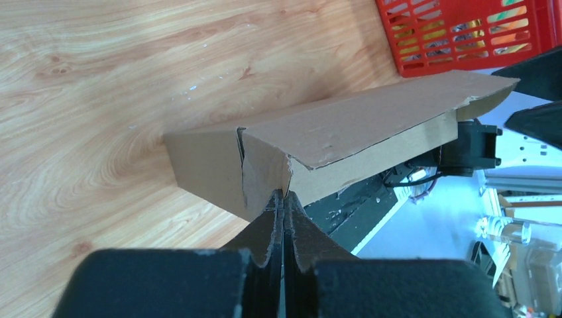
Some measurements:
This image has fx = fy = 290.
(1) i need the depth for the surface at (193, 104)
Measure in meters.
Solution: 0.329 m
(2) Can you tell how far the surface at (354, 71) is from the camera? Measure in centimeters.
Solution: 48.2 cm
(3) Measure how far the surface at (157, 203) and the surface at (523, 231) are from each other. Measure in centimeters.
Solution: 83.5 cm
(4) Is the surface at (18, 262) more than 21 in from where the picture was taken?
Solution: no
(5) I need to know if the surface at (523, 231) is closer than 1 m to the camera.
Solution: yes
